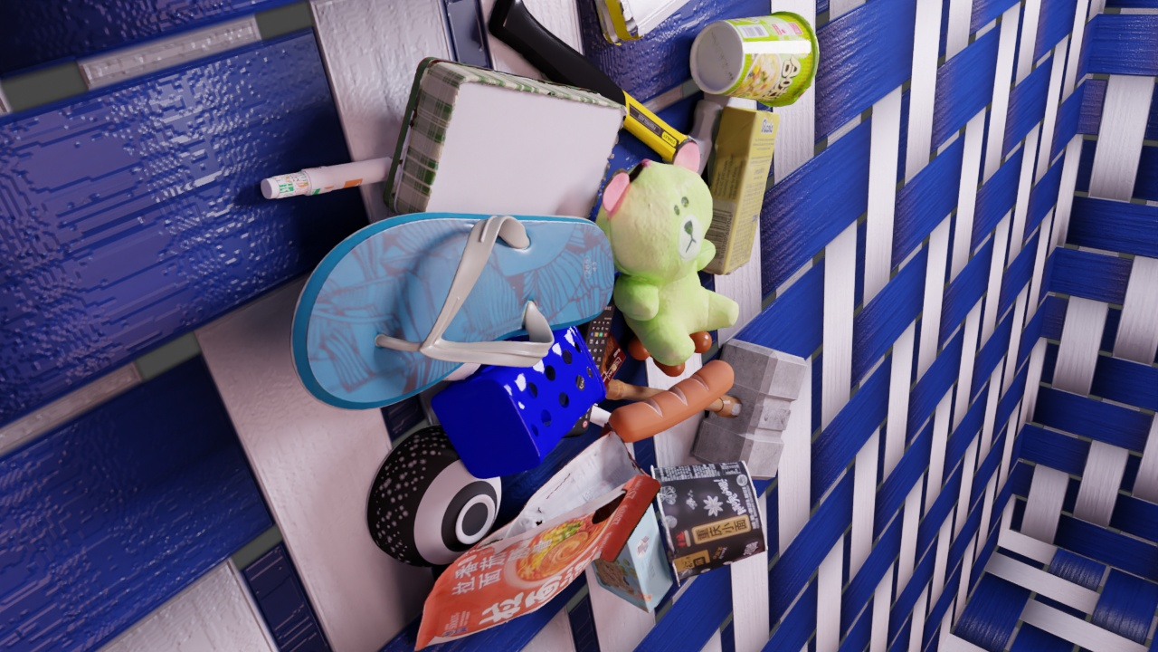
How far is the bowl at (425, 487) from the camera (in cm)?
69.4
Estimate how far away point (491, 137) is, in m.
0.613
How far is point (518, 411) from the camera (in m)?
0.640
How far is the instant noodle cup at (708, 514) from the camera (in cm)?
95.2
